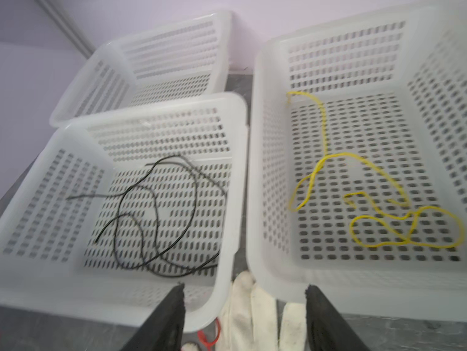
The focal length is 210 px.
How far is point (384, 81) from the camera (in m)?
0.347
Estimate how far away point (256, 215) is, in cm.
20.2
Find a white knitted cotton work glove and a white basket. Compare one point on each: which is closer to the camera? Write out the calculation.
White knitted cotton work glove: pixel (250, 348), depth ≈ 23.2 cm
White basket: pixel (42, 268), depth ≈ 31.5 cm
Depths: 23.2 < 31.5
Answer: white knitted cotton work glove
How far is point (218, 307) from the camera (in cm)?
17.3
